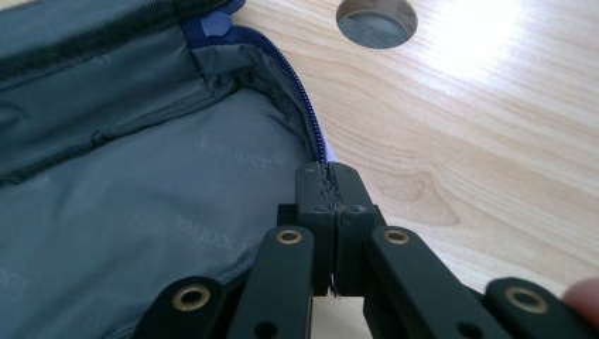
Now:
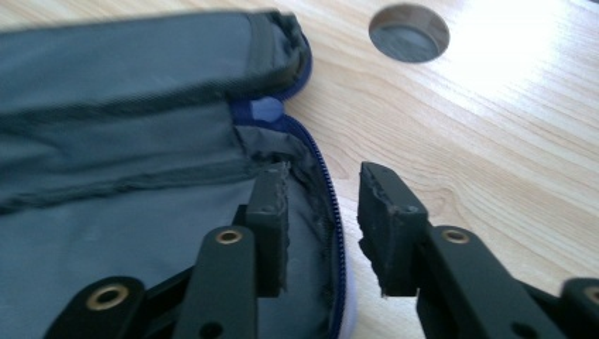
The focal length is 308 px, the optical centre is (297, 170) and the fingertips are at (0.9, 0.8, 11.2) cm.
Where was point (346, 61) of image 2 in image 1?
[315, 51]
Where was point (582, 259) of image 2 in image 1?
[562, 230]
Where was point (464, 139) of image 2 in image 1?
[438, 120]
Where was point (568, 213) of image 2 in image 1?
[545, 186]
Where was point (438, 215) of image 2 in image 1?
[418, 199]
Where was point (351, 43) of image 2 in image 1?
[318, 33]
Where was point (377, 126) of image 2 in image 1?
[351, 114]
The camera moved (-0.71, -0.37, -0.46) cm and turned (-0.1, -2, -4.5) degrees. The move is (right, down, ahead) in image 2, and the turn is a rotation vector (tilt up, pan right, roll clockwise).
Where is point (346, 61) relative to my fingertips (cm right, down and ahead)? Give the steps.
In image 1: (315, 51)
Lens distortion: small
Without the rotation = (315, 51) rotated by (0.1, 2, 4.5) degrees = (335, 52)
Parallax in x = 335 - 346 = -11 px
Pixels from centre = 335 - 297 = 38 px
Depth = (focal length * move right - pixels from centre * move ahead) / parallax = (308 * (-0.71) - 38 * (-0.46)) / (-11) = (-218.68 - (-17.48)) / (-11) = -201.2 / (-11) = 18.3 cm
Right of the camera = (x - centre x) * depth / focal length = (346 - 297) * 18.3 / 308 = 2.9 cm
Down from the camera = (y - centre y) * depth / focal length = (61 - 170) * 18.3 / 308 = -6.5 cm
Offset = (right, down, depth) - fingertips = (2.9, -6.5, 18.3) - (0.9, 0.8, 11.2) = (2.0, -7.3, 7.1) cm
Between the fingers? no
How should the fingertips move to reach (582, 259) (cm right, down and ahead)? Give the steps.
In image 1: (562, 230)
Lens distortion: small
Without the rotation = (562, 230) rotated by (0.1, 2, 4.5) degrees = (575, 253)
Parallax in x = 575 - 582 = -7 px, too small to triangulate
Estimated depth: about 14.0 cm
Right of the camera: about 13.1 cm
Down from the camera: about 4.1 cm
Offset = (right, down, depth) - fingertips = (13.1, 4.1, 14.0) - (0.9, 0.8, 11.2) = (12.2, 3.3, 2.8) cm
Between the fingers? no
